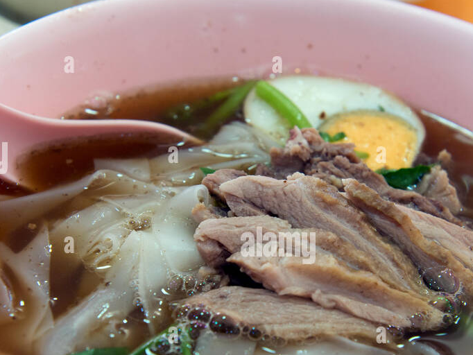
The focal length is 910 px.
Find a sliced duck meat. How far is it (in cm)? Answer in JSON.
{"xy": [315, 270], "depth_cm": 18.4}
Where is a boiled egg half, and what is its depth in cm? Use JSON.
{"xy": [347, 116], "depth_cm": 23.4}
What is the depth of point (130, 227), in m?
0.202
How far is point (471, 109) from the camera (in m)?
0.231
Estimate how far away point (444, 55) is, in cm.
22.7
